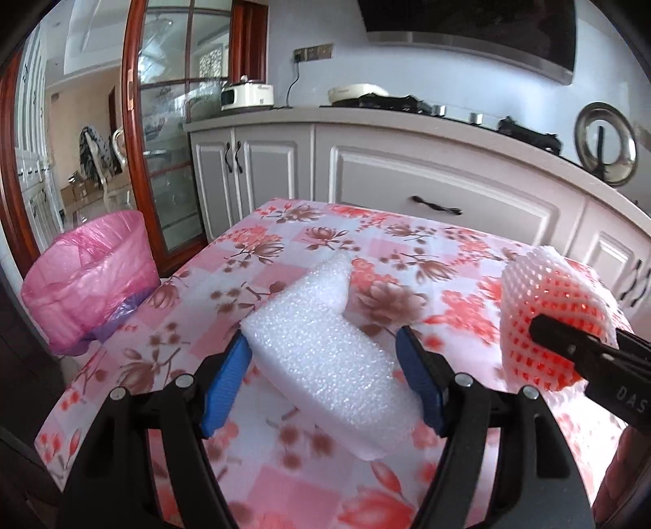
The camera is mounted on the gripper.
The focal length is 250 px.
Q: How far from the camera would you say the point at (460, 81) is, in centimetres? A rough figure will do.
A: 73
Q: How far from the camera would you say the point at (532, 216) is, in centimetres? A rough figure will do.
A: 42
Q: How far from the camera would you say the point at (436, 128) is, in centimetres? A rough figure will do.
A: 44
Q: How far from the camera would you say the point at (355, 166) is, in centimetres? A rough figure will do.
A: 63
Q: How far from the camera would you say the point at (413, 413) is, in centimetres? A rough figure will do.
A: 8
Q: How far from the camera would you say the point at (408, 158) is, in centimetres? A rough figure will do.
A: 54
